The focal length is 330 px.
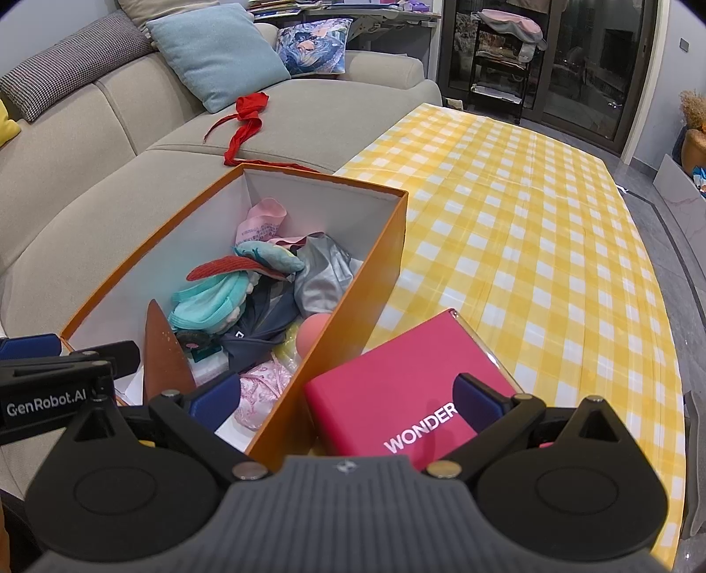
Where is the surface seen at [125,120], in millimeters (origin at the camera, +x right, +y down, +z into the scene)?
(-640, -511, 691)

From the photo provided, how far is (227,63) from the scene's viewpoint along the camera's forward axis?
80.9cm

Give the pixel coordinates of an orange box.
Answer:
[379, 282]

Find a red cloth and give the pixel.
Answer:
(245, 118)

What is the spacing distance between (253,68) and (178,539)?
120.8cm

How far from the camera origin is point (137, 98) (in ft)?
2.29

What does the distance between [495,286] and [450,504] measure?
1.289 feet

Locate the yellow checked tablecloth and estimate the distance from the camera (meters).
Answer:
(529, 246), 0.448 meters

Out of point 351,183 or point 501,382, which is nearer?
point 501,382

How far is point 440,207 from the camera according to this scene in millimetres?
503

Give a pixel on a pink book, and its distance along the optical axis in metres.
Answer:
(397, 396), 0.184 metres

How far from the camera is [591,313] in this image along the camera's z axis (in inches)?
14.36

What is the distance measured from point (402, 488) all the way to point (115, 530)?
5.0 centimetres

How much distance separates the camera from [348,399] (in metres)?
0.18

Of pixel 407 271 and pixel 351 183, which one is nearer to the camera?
pixel 351 183

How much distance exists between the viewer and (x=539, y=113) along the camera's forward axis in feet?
6.53

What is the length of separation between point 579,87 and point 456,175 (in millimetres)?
2480

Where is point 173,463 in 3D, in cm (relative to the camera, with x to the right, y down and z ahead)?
(-3.4, 3.2, 5.2)

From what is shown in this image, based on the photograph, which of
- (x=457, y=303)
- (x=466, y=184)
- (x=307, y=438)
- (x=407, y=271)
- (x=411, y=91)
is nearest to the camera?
(x=307, y=438)

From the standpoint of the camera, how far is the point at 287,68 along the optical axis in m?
1.08

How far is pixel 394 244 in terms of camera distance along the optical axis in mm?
326
